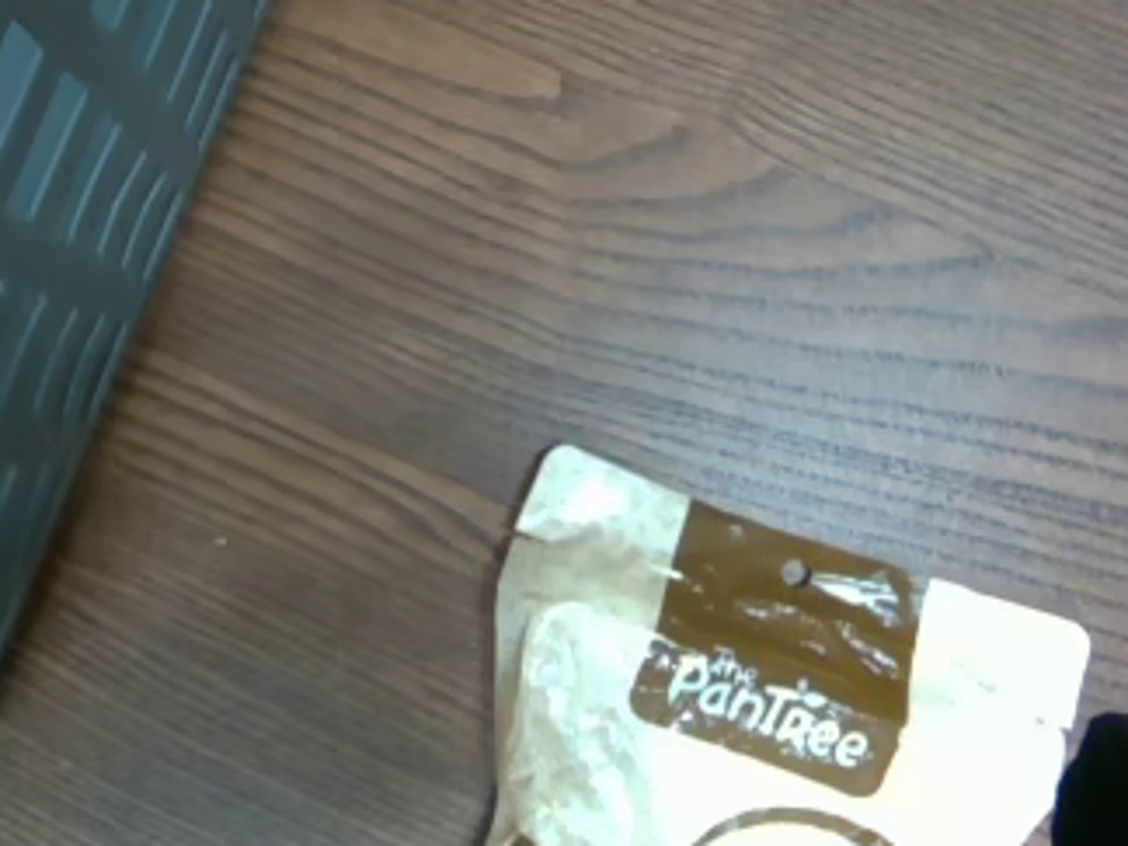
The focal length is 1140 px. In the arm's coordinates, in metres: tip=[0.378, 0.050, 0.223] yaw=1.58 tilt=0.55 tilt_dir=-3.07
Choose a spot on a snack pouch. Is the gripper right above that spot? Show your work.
Snack pouch: at (778, 760)
Where the gripper would land: (477, 575)
Offset right in the image ≈ 0.081 m
Offset up in the image ≈ -0.047 m
Image right, in the arm's axes = (cos(yaw), sin(yaw)) = (cos(1.58), sin(1.58)) = (-0.009, 1.000)
Image up, in the arm's axes = (-sin(yaw), cos(yaw)) = (-1.000, -0.009)
Move = offset right × image right + offset up × image up = 0.081 × (-0.009, 1.000) + (-0.047) × (-1.000, -0.009) = (0.046, 0.081) m
Goal = tip + move = (0.378, 0.050) + (0.046, 0.081) = (0.424, 0.131) m
Distance to move = √(0.046² + 0.081²) = 0.093 m
Lined up (within 0.02 m)? 0.093 ≥ 0.02, so no
